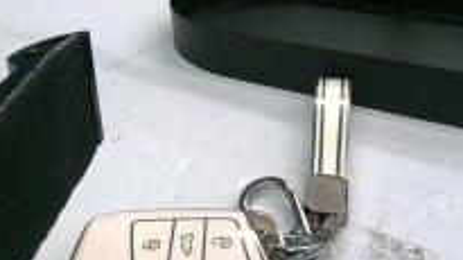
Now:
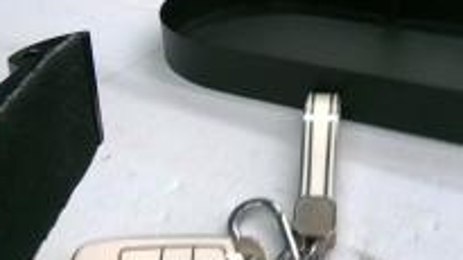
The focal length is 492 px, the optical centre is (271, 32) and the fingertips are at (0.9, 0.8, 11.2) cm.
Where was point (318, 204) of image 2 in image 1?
[330, 182]
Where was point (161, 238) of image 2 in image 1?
[173, 211]
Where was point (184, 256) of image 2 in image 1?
[196, 228]
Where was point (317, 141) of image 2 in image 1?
[328, 123]
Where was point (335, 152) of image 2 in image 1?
[346, 134]
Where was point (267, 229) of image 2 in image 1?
[279, 206]
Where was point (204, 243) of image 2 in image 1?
[216, 215]
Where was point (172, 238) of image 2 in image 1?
[184, 211]
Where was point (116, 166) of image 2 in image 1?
[126, 146]
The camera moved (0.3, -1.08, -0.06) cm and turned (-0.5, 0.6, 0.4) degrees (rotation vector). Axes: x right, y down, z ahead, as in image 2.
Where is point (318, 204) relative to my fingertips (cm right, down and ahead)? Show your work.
In image 1: (330, 182)
Lens distortion: small
With the camera's turn undone = (330, 182) rotated by (0.5, -0.6, -0.4) degrees = (326, 177)
Shift in y = 177 - 204 = -27 px
Pixels from centre = 177 - 32 = 145 px
Depth = (focal length × move down - pixels from centre × move ahead) / shift = (492 × (-1.08) - 145 × (-0.06)) / (-27) = (-531.36 - (-8.7)) / (-27) = -522.66 / (-27) = 19.4 cm
Right of the camera = (x - centre x) × depth / focal length = (318 - 271) × 19.4 / 492 = 1.9 cm
Down from the camera = (y - centre y) × depth / focal length = (204 - 32) × 19.4 / 492 = 6.8 cm
From the fingertips = (right, down, depth) - fingertips = (1.9, 6.8, 19.4) - (0.9, 0.8, 11.2) = (1.0, 6.0, 8.2) cm
Between the fingers? no
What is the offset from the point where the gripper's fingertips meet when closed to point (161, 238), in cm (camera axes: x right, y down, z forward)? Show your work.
In image 1: (173, 211)
Lens distortion: small
With the camera's turn undone = (173, 211) rotated by (0.5, -0.6, -0.4) degrees = (169, 207)
Shift in y = 207 - 238 = -31 px
Pixels from centre = 207 - 32 = 175 px
Depth = (focal length × move down - pixels from centre × move ahead) / shift = (492 × (-1.08) - 175 × (-0.06)) / (-31) = (-531.36 - (-10.5)) / (-31) = -520.86 / (-31) = 16.8 cm
Right of the camera = (x - centre x) × depth / focal length = (161 - 271) × 16.8 / 492 = -3.8 cm
Down from the camera = (y - centre y) × depth / focal length = (238 - 32) × 16.8 / 492 = 7.0 cm
From the fingertips = (right, down, depth) - fingertips = (-3.8, 7.0, 16.8) - (0.9, 0.8, 11.2) = (-4.7, 6.2, 5.6) cm
Between the fingers? no
